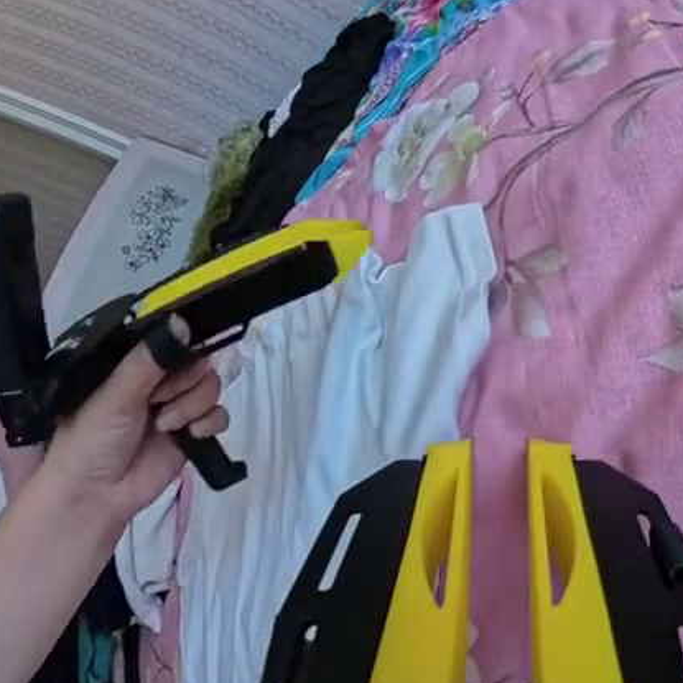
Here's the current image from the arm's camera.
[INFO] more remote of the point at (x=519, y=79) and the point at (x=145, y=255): the point at (x=145, y=255)
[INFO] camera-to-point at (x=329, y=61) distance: 0.732 m
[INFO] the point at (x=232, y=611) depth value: 0.346 m
